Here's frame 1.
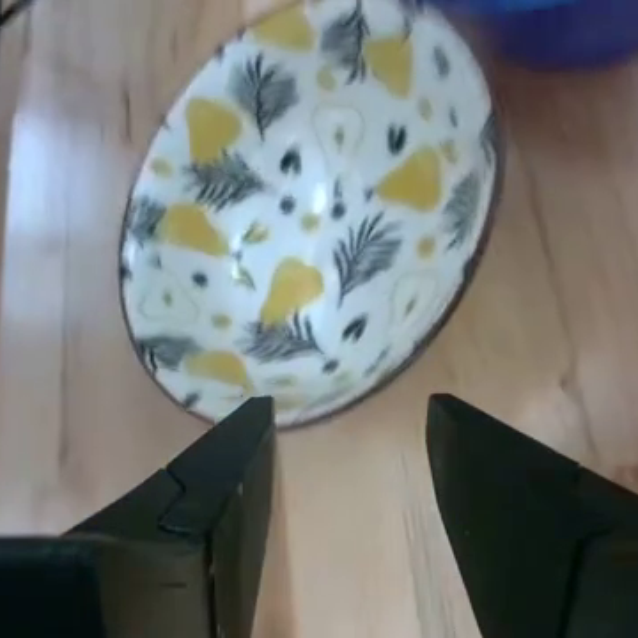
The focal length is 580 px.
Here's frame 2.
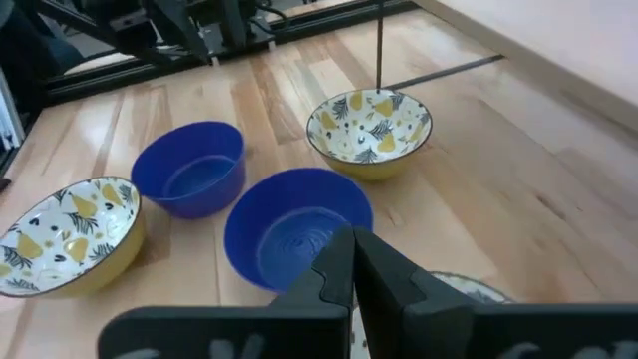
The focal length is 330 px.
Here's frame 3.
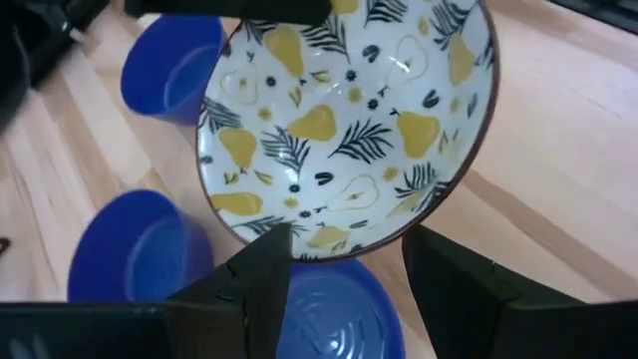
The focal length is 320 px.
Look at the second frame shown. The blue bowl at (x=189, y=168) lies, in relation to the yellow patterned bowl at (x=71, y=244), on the right side of it in the image.
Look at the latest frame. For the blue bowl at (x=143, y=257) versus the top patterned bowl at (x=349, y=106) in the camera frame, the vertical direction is down.
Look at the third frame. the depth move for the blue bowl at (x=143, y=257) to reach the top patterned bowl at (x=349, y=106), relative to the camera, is closer
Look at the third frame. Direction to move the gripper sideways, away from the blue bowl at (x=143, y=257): right.
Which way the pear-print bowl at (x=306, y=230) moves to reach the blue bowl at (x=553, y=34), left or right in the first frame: right.
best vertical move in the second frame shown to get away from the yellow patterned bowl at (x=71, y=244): up
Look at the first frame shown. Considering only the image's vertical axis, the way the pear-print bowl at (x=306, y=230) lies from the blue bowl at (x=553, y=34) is down.
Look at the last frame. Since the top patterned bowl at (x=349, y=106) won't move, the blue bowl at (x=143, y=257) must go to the right in the image to meet it.
